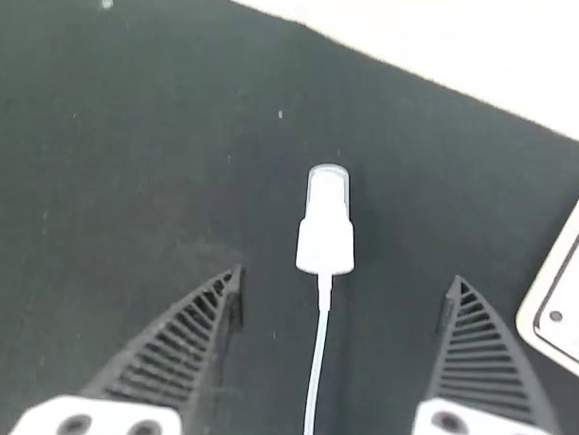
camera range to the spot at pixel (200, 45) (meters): 0.243
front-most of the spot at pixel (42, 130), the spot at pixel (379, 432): spot at pixel (379, 432)
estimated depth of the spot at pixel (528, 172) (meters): 0.207
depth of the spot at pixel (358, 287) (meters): 0.197
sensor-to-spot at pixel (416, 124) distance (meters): 0.219
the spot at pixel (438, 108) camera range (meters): 0.222
